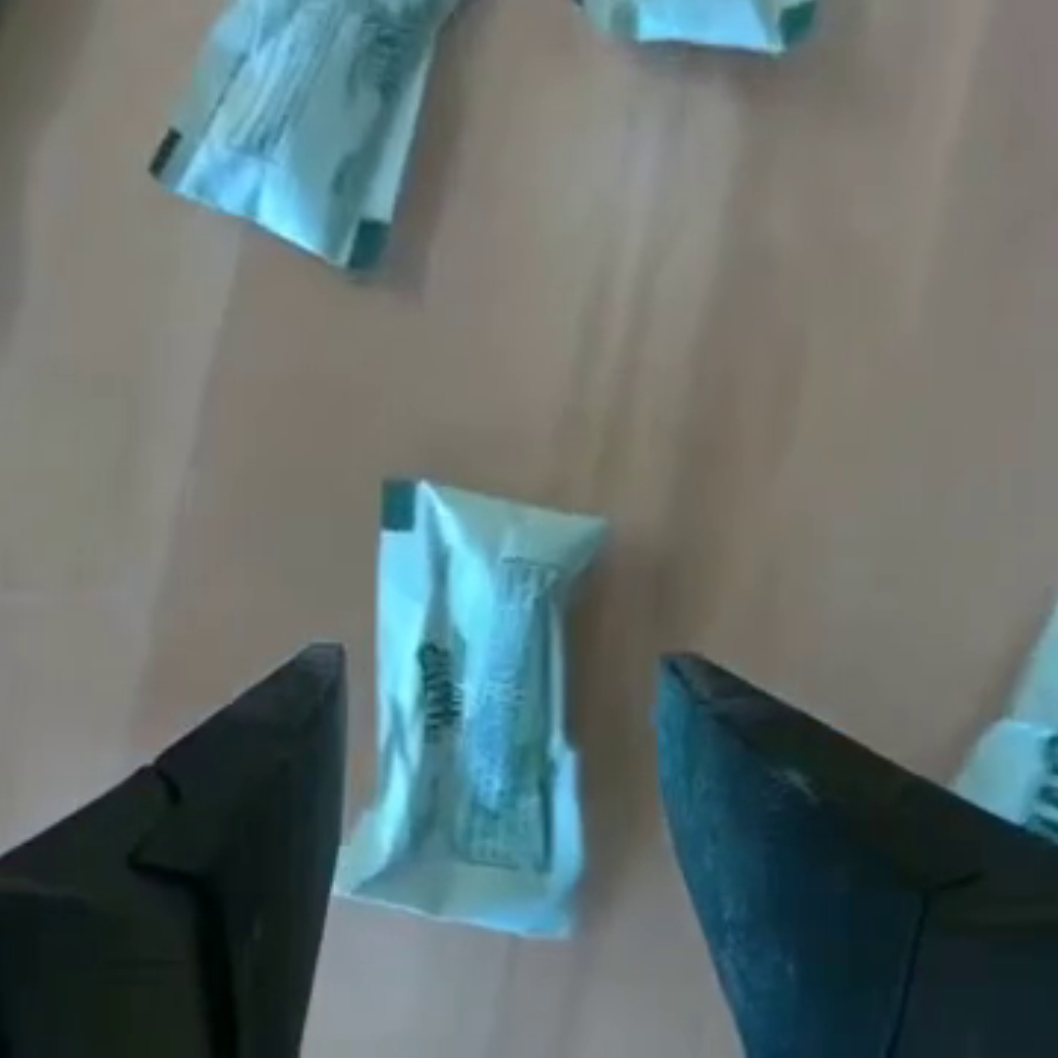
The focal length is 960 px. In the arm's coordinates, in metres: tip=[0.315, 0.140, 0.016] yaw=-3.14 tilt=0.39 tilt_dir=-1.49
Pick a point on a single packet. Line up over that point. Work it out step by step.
Single packet: pixel (484, 705)
Spot straight below the gripper: (509, 686)
Gap right in the image ~ -0.003 m
Gap up in the image ~ -0.002 m
Image right, in the arm's axes = (cos(yaw), sin(yaw)) = (cos(-3.14), sin(-3.14)) = (-1.000, -0.002)
Image up, in the arm's axes = (-sin(yaw), cos(yaw)) = (0.002, -1.000)
Move = gap right * image right + gap up * image up = -0.003 * (-1.000, -0.002) + (-0.002) * (0.002, -1.000) = (0.003, 0.002) m
Target = tip + move = (0.315, 0.140) + (0.003, 0.002) = (0.318, 0.142) m
Length of the move = sqrt(0.003**2 + 0.002**2) = 0.004 m
Lined up before the move (within 0.02 m)? 0.004 < 0.02, so yes
